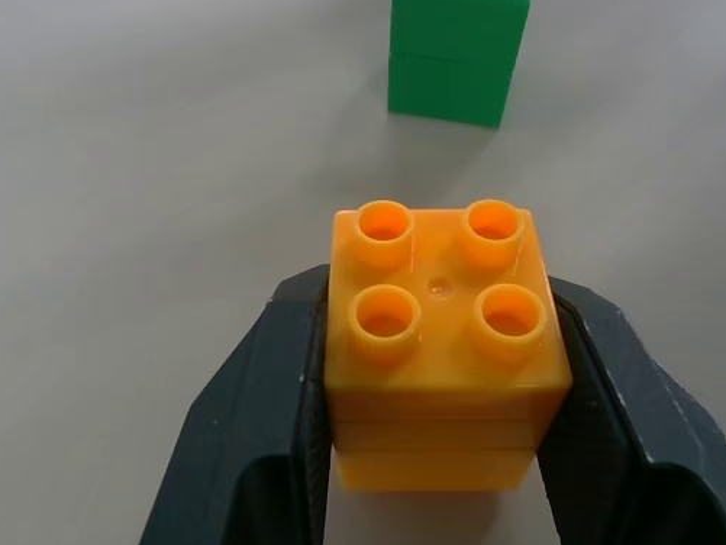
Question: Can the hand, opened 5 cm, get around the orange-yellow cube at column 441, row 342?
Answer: yep

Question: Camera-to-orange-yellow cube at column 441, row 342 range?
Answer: about 7.4 cm

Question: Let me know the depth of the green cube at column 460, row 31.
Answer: about 14.4 cm

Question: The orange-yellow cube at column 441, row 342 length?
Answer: about 4.5 cm

